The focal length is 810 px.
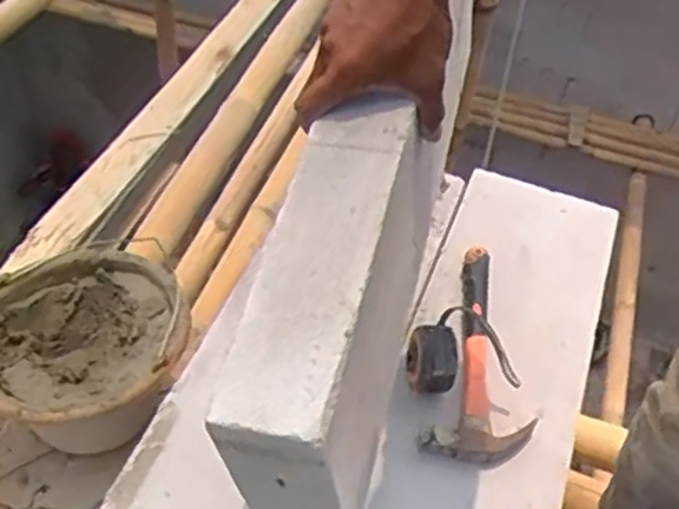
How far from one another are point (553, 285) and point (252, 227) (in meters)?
0.509

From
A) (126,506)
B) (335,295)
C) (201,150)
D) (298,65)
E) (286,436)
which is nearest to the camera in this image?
(286,436)

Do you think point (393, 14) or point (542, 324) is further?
point (542, 324)

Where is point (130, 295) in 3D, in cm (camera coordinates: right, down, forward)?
(-25.7, 5.0, 99.3)

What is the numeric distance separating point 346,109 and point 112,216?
105.7 centimetres

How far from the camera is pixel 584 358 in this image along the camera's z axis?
0.890 m

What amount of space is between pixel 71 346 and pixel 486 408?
1.705ft

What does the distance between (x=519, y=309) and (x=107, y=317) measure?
50.3cm

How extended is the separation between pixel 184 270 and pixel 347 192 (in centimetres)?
73.3

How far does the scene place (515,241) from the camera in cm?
101.4

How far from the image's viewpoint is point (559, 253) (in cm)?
100.3

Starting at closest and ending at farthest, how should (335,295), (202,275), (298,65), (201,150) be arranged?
(335,295) < (202,275) < (201,150) < (298,65)

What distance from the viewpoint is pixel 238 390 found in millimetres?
478

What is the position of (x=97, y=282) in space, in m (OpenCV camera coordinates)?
(-0.305, 0.036, 1.016)

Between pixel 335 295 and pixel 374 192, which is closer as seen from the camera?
pixel 335 295

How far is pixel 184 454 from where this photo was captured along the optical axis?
75.6 centimetres

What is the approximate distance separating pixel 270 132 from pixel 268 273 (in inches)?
39.35

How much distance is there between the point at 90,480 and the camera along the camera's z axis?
0.979 m

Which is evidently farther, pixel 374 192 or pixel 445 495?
pixel 445 495

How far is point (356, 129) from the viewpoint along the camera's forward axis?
0.599m

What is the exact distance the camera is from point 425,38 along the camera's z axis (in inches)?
22.78

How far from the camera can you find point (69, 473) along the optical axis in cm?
98.0

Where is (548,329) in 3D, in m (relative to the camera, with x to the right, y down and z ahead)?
(0.237, 0.085, 0.913)
